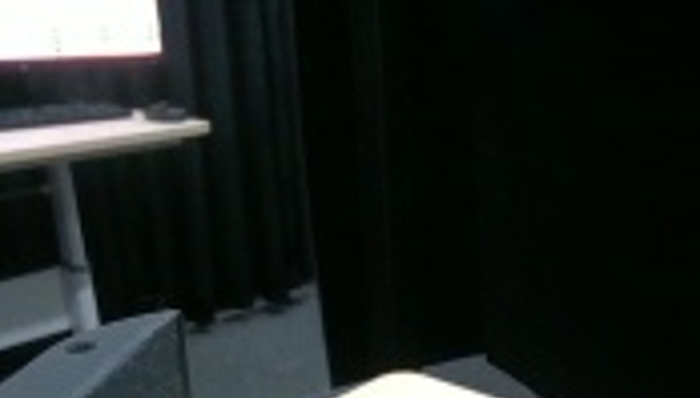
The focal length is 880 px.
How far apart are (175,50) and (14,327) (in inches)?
33.60

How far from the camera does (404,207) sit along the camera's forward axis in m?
1.754

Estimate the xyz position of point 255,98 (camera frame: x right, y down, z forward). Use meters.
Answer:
(-0.261, -0.291, 2.736)

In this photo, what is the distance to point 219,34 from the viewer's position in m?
2.645

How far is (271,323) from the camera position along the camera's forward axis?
275.0cm

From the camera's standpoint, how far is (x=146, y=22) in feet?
7.188

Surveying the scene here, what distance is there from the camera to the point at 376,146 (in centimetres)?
173.7

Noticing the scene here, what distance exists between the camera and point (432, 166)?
1.794 meters

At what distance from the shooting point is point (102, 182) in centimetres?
249.7

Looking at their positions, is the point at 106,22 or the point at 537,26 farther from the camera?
the point at 106,22

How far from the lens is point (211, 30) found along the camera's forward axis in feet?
8.646

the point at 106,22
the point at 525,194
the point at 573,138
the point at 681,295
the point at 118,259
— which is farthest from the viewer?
the point at 118,259

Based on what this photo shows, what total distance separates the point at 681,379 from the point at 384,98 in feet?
2.502

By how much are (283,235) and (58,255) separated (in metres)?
0.747

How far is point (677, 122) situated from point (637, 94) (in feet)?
0.311

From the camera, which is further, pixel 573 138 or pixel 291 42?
pixel 291 42

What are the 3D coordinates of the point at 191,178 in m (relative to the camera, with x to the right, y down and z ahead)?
(-0.434, -0.050, 2.646)

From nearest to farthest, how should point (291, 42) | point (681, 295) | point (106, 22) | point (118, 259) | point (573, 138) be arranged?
point (681, 295) < point (573, 138) < point (106, 22) < point (118, 259) < point (291, 42)

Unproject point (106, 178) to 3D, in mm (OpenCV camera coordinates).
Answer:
(-623, -45, 2499)

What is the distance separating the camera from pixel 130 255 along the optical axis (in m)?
2.571

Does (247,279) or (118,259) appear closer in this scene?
(118,259)

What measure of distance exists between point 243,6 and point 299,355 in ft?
3.351

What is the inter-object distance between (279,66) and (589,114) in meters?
1.411
